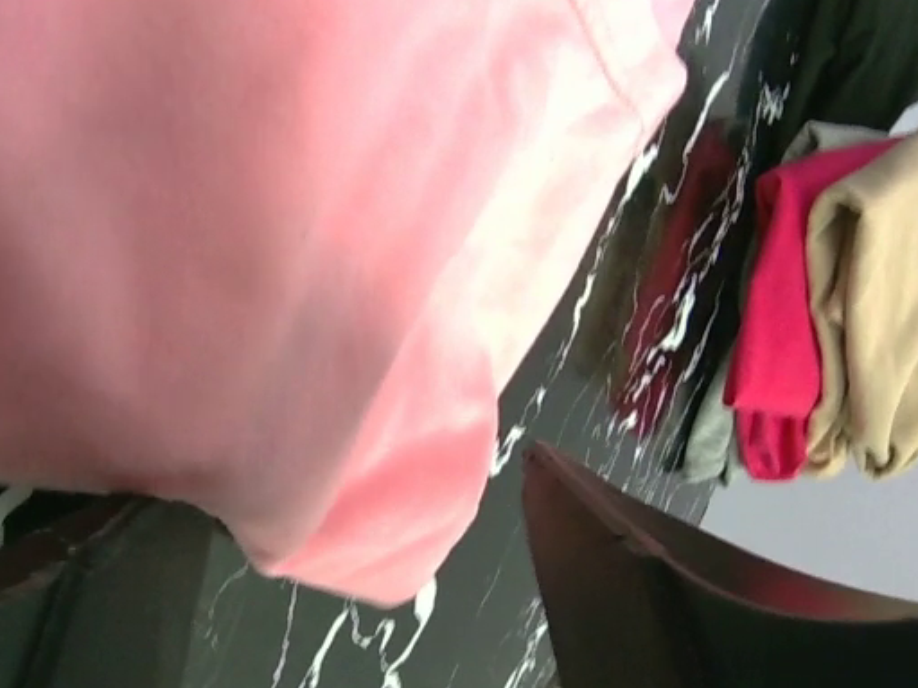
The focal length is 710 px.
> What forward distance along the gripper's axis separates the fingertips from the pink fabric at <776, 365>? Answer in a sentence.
Ignoring sideways offset, the pink fabric at <776, 365> is ahead of the fingertips along the gripper's axis by 17.6 cm.
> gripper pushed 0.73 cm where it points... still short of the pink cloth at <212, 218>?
yep
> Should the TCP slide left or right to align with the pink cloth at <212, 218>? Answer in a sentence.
Aligning the TCP with the pink cloth at <212, 218> requires a shift to the left.
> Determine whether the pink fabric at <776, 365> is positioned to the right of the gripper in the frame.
yep
